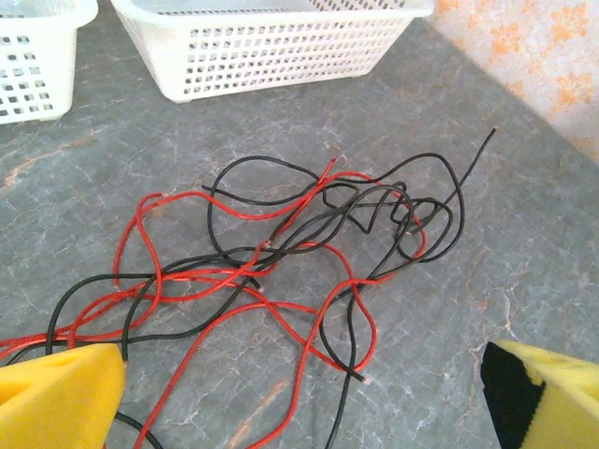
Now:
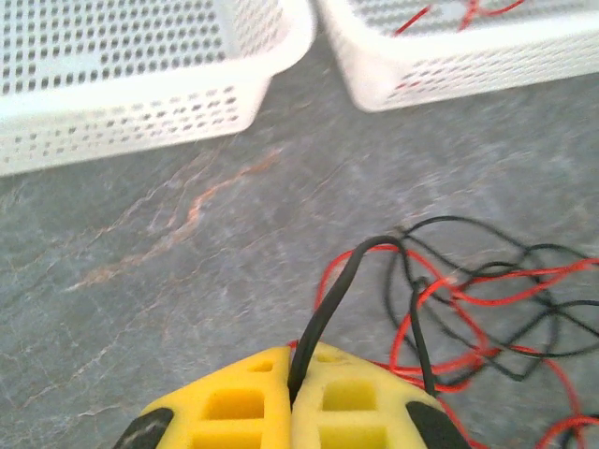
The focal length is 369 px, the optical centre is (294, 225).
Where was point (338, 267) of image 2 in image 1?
[155, 207]
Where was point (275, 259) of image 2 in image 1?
[95, 207]
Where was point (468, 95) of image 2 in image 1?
[257, 92]
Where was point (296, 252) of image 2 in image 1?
[115, 200]
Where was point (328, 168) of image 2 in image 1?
[144, 141]
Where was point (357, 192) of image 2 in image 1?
[169, 155]
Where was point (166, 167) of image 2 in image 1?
out of view
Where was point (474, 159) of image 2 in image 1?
[264, 130]
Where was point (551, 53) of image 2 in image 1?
[293, 49]
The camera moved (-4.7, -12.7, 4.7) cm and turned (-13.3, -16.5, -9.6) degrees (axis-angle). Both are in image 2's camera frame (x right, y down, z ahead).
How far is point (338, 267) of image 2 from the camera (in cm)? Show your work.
In image 1: (155, 207)
Lens distortion: small
Corrected for the turn = (155, 207) rotated by (13.3, 16.5, 9.6) degrees = (276, 108)
Parallax in y = 108 - 267 = -159 px
Pixels from centre = 108 - 225 = -117 px
Depth = (focal length * move down - pixels from centre * move ahead) / parallax = (369 * (-12.7) - (-117) * 4.7) / (-159) = (-4686.3 - (-549.9)) / (-159) = -4136.4 / (-159) = 26.0 cm
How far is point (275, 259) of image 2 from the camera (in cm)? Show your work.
In image 1: (95, 207)
Lens distortion: small
Corrected for the turn = (95, 207) rotated by (13.3, 16.5, 9.6) degrees = (223, 102)
Parallax in y = 102 - 259 = -157 px
Pixels from centre = 102 - 225 = -123 px
Depth = (focal length * move down - pixels from centre * move ahead) / parallax = (369 * (-12.7) - (-123) * 4.7) / (-157) = (-4686.3 - (-578.1)) / (-157) = -4108.2 / (-157) = 26.2 cm
